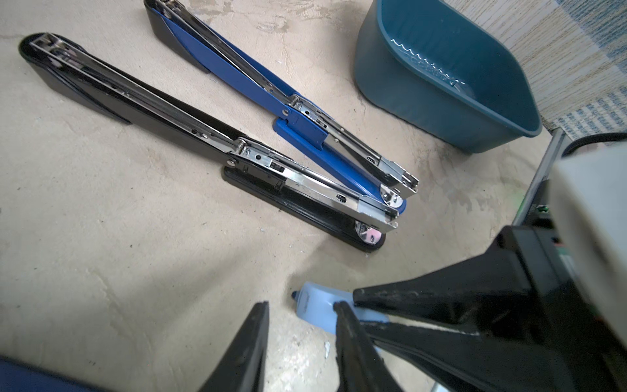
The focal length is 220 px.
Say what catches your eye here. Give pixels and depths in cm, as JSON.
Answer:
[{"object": "black stapler", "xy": [203, 135], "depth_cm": 15.8}, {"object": "blue stapler", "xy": [244, 74], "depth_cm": 18.5}]

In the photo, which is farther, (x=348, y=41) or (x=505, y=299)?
(x=348, y=41)

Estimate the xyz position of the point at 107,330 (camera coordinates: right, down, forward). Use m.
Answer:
(-0.109, 0.075, 0.124)

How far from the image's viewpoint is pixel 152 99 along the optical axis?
0.497 feet

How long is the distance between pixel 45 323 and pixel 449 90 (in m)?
0.340

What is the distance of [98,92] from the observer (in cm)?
14.4

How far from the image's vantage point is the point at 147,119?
5.91 inches

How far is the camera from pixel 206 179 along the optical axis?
17.2 centimetres

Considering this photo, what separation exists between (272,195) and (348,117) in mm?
135

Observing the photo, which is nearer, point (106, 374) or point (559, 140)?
point (106, 374)

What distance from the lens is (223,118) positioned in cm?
19.5

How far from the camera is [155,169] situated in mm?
162

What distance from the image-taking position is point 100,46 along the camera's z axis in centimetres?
17.9

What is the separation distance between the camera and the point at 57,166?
0.466 feet

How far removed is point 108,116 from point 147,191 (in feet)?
0.207

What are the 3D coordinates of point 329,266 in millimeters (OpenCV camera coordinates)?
(24, 60, 182)

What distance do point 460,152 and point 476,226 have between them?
3.93 inches

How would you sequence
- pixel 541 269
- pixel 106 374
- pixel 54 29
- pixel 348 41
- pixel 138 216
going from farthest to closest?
pixel 348 41 → pixel 54 29 → pixel 138 216 → pixel 106 374 → pixel 541 269
